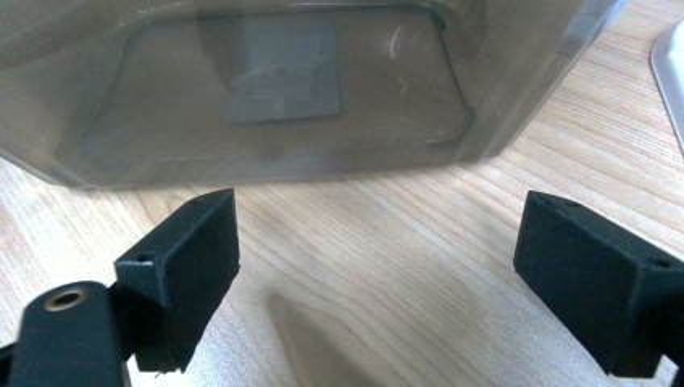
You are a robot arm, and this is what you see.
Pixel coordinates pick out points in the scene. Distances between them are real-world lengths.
Point [202, 366] lies at a distance from point [104, 289] of about 6 centimetres.
The range from the camera to point [202, 366] is 11 centimetres.
Seen from the camera, point [658, 260] lies at a depth of 6 centimetres.
From the lens, point [504, 170] is about 14 centimetres away.
